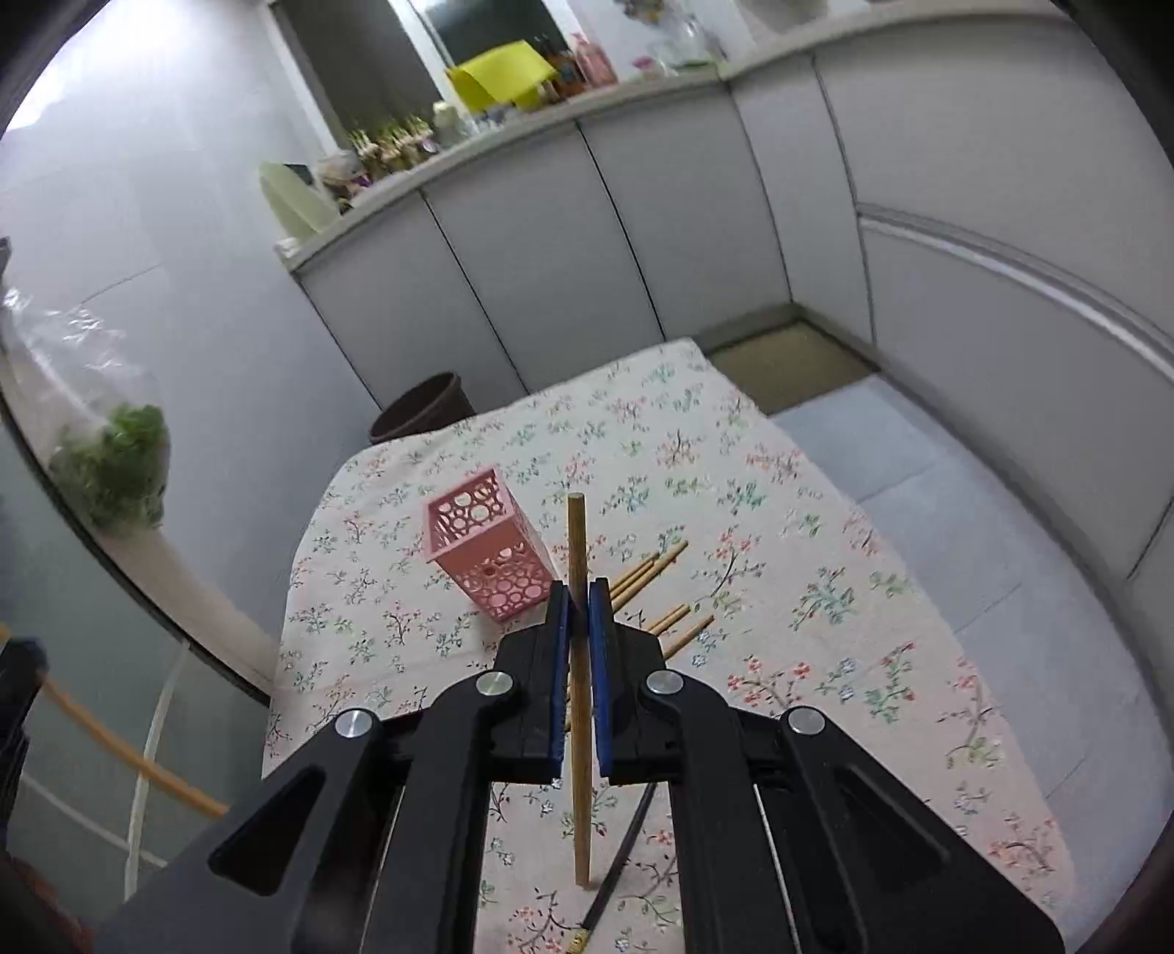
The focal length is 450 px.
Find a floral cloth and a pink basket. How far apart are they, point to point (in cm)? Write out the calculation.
Floral cloth: at (821, 614), depth ≈ 27.0 cm
Pink basket: at (483, 541), depth ≈ 33.2 cm
Difference in the image plane ≈ 24.2 cm
Depth difference = 33.2 - 27.0 = 6.2 cm
Total distance = √(difference in the image plane² + depth difference²) = √(24.2² + 6.2²) = 25.0 cm
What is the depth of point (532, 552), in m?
0.354
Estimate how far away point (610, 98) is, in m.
0.765
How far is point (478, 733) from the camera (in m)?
0.067
